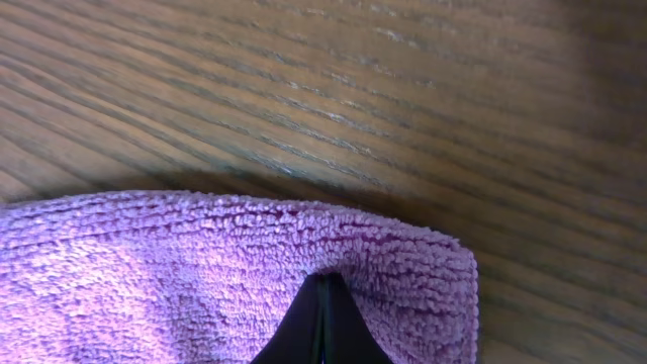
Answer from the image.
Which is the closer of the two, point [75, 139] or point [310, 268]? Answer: Point [310, 268] is in front.
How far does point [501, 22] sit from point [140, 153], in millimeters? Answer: roughly 122 mm
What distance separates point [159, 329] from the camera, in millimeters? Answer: Close to 113 mm.
